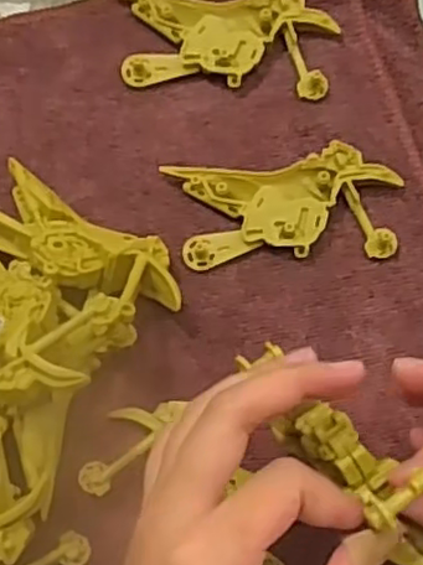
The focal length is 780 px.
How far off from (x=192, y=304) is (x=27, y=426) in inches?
3.65

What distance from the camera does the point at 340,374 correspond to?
24.0 cm

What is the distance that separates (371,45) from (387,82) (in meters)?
0.020

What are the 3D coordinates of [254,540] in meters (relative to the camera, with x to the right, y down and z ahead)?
(0.012, 0.073, 0.211)

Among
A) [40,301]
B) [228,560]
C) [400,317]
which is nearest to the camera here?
[228,560]

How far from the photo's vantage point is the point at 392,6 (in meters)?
0.399

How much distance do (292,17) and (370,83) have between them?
4.9 centimetres

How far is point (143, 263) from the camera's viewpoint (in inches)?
13.19

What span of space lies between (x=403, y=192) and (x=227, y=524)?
0.682ft

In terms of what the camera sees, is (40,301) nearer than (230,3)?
Yes

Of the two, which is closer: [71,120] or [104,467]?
[104,467]

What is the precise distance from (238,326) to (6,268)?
106 mm

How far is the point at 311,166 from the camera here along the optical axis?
0.366m

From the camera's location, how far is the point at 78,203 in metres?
0.367

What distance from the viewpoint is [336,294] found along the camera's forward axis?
0.358 meters

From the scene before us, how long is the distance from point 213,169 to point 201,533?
7.79 inches

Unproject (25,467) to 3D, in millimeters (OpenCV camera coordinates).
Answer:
(-75, 75, 307)

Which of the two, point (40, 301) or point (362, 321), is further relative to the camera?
point (362, 321)

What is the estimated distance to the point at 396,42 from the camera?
0.393m

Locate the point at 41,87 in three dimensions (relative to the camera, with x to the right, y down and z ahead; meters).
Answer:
(-0.081, -0.091, 0.384)

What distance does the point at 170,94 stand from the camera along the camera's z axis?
38.4 centimetres

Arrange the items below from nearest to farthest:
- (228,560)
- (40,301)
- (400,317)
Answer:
1. (228,560)
2. (40,301)
3. (400,317)

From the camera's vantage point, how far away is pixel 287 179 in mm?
365
